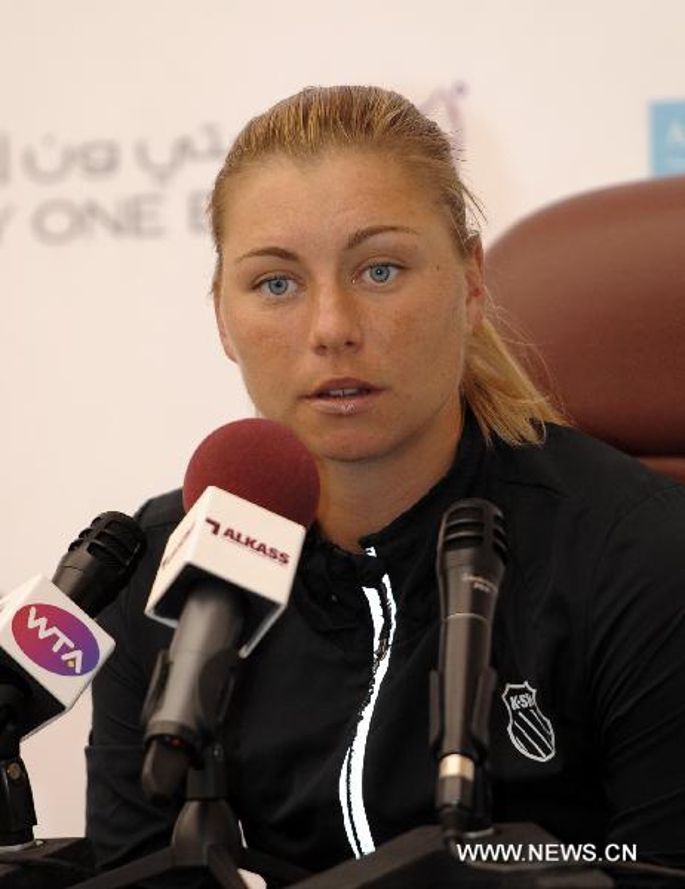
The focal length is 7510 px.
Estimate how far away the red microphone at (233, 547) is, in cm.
357.1
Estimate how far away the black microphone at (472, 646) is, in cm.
353.2
